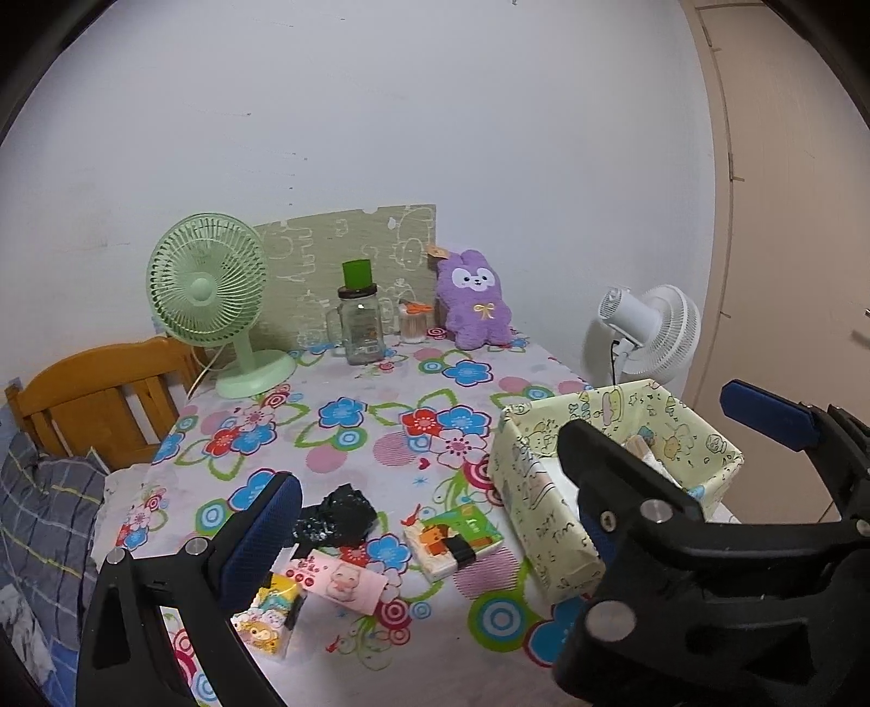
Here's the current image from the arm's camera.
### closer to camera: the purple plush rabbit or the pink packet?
the pink packet

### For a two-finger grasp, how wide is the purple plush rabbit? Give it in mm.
116 mm

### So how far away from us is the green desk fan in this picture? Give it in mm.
379 mm

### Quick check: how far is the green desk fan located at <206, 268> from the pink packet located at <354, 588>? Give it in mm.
450 mm

